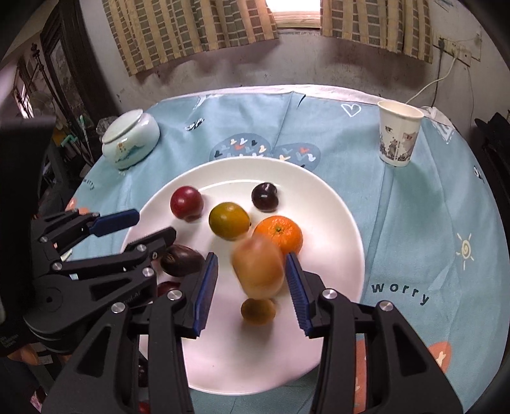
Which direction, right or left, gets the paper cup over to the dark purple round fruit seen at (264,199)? Left
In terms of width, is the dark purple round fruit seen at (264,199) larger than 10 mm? Yes
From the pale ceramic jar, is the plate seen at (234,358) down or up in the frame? Down
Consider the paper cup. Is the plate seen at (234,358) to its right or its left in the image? Left
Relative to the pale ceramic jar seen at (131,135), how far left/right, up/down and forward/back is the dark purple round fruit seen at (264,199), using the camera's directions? Right 241 mm; down 127 mm; back 93 mm
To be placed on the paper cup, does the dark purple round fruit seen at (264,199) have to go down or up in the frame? Up
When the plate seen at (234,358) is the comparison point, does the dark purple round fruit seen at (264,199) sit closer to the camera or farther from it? Farther
